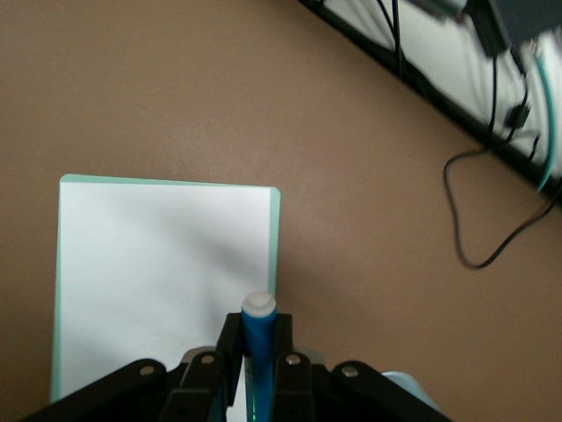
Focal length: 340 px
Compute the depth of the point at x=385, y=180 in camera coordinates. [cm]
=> 37.7
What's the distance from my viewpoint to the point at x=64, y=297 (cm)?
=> 34.1
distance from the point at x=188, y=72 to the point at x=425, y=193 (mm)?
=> 289
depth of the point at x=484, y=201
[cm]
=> 39.2
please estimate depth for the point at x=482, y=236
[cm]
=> 39.3
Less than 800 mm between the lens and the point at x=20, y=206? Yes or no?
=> yes
